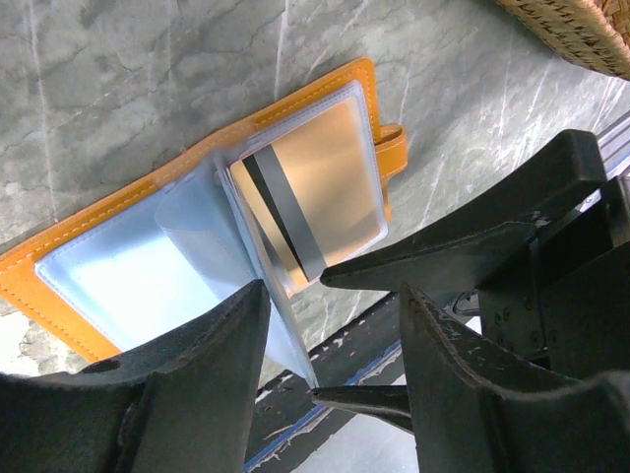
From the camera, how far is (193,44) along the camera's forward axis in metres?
0.14

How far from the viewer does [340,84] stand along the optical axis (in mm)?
177

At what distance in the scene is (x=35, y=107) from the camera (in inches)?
4.98

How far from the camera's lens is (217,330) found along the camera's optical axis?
0.10m

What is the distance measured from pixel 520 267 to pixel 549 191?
0.05 m

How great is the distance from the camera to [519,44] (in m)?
0.25

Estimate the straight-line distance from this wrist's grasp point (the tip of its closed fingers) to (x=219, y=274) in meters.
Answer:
0.06

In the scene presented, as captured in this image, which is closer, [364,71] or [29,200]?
[29,200]

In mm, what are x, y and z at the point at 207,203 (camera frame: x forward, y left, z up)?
(166, 41, 13)

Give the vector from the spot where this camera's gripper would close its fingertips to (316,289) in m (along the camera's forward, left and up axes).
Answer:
(0.099, 0.006, -0.012)

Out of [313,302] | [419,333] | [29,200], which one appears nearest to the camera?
[419,333]

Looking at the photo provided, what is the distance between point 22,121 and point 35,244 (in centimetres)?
4.0

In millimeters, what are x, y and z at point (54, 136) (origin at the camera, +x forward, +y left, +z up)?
(133, 77, 30)

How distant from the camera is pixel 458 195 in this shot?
0.960 feet

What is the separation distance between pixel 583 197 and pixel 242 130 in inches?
4.73

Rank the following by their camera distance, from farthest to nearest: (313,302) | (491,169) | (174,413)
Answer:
(491,169), (313,302), (174,413)

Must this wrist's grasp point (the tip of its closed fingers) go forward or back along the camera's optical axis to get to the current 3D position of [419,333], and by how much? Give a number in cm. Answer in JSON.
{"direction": "back", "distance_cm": 4.5}

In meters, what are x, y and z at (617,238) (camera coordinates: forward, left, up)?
(0.125, -0.095, -0.001)

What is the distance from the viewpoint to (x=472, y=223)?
0.16 metres

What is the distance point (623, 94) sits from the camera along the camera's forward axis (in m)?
0.39

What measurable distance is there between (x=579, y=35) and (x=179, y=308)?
0.759 ft

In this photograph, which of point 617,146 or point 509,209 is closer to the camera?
point 509,209

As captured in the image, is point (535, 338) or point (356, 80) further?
point (356, 80)

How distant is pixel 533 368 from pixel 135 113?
0.14 meters

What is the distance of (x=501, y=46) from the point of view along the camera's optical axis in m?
0.24

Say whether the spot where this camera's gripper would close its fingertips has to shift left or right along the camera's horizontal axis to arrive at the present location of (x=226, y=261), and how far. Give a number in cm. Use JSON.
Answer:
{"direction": "left", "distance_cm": 4.3}

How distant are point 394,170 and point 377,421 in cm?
28.7
